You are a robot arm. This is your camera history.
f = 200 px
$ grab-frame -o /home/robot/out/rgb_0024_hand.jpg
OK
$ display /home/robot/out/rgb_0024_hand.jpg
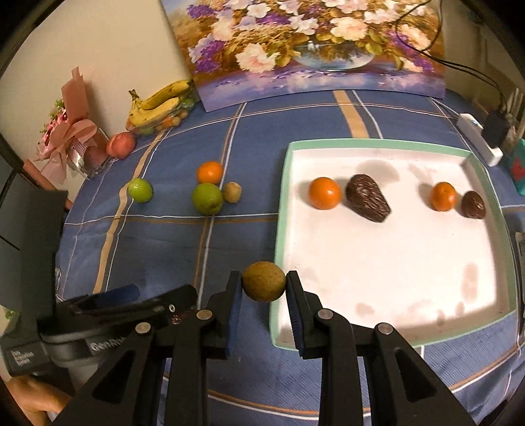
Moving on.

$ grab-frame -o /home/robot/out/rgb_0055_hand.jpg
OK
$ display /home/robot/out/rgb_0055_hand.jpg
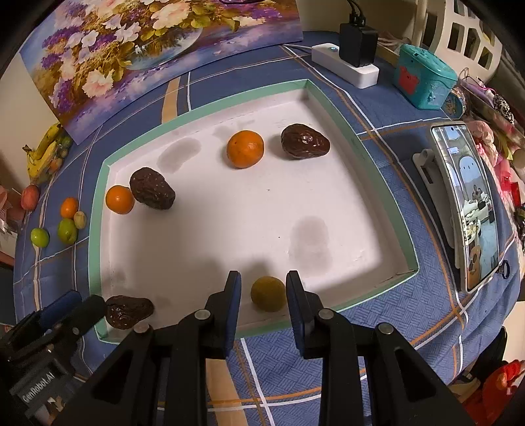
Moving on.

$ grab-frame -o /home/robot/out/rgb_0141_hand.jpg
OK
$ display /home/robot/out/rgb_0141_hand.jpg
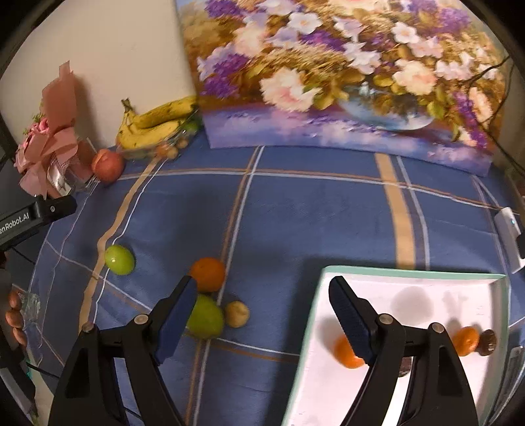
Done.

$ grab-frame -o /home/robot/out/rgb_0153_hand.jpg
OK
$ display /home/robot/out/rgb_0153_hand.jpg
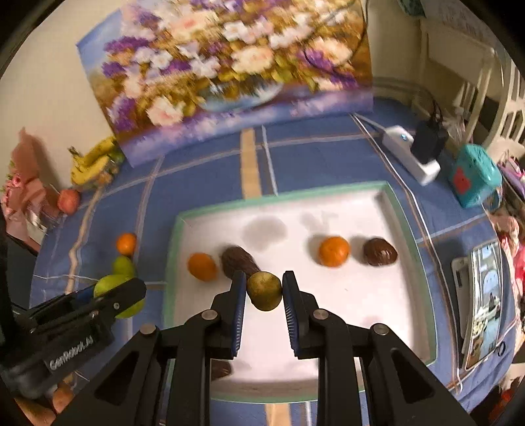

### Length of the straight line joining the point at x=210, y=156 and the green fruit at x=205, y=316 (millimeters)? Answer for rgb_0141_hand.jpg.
269 mm.

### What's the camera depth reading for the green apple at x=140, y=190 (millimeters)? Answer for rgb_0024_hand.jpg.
288 mm.

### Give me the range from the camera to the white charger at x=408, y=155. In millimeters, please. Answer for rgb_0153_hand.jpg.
248 mm.

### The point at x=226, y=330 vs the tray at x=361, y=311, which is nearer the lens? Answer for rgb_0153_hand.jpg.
The point at x=226, y=330.

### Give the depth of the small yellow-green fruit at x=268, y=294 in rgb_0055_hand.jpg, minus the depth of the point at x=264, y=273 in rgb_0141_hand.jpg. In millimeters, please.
-79 mm.

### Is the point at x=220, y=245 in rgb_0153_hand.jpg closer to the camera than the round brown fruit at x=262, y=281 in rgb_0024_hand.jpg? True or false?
False.

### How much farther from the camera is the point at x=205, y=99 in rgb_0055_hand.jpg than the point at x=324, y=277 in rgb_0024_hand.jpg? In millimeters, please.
58 mm.

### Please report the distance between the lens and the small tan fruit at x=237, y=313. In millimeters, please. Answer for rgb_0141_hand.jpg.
178 mm.

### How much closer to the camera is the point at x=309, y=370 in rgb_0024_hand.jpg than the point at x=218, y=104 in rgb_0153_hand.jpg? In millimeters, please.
194 mm.

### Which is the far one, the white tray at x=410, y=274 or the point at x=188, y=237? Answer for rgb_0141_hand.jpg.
The point at x=188, y=237.

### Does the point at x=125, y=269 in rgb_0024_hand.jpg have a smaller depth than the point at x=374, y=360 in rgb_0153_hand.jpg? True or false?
False.

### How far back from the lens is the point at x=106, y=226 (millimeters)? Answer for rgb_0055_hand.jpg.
195 mm.

